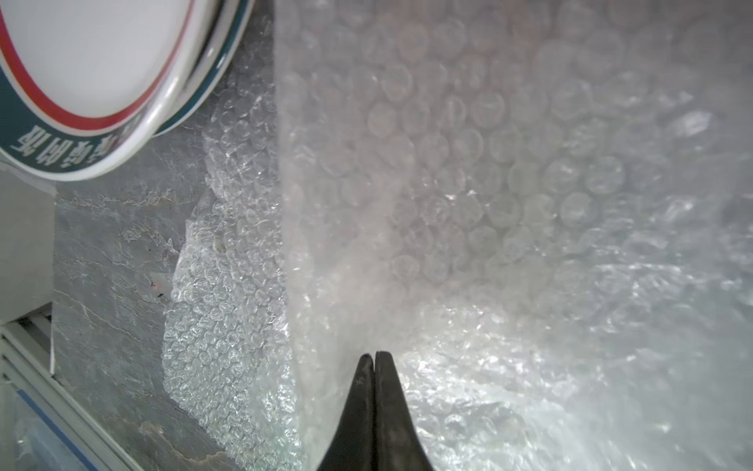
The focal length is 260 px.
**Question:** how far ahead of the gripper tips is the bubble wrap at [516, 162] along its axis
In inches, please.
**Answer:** Approx. 1.4 inches.

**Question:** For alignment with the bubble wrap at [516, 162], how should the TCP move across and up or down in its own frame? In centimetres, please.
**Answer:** 5.2 centimetres to the right, 6.5 centimetres up.

